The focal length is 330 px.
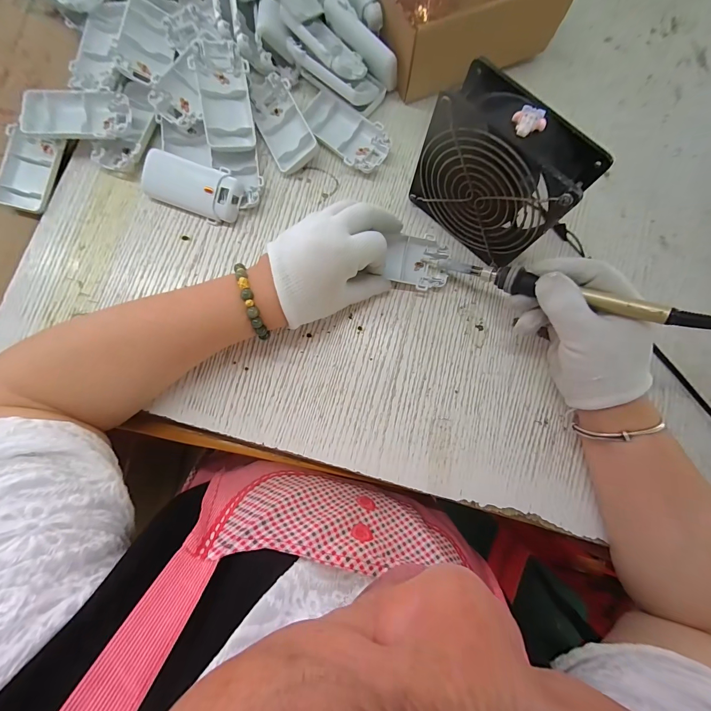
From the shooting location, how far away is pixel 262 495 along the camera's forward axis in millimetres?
258

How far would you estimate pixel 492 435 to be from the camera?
1.003 feet

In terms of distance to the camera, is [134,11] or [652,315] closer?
[652,315]

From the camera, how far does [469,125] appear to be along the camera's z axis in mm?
225

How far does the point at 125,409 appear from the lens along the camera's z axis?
0.27 m

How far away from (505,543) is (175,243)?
100.2cm

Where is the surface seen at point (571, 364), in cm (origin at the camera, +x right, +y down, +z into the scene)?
(16.9, 0.7, 26.0)

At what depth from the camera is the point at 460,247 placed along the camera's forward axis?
0.33m

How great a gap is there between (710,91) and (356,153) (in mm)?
379

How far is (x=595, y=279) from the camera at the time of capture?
24.8 cm

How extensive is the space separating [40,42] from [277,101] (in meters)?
0.27

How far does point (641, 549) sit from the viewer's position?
0.26 metres

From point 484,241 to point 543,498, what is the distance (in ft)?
0.78

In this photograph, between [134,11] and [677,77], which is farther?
[677,77]

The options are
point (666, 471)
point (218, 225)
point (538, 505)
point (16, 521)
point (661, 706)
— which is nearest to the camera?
point (16, 521)

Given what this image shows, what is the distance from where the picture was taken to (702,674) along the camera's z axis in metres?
0.21

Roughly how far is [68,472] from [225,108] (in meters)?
0.33

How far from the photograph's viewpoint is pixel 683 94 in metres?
0.35

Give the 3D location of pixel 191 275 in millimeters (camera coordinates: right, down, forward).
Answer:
(-159, -77, 321)

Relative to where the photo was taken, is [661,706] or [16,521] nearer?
[16,521]

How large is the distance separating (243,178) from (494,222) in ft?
0.78

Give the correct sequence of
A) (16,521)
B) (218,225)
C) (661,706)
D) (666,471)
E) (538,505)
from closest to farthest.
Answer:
(16,521) < (661,706) < (666,471) < (538,505) < (218,225)

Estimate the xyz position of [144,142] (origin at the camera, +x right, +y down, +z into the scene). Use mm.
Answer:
(-205, -207, 322)
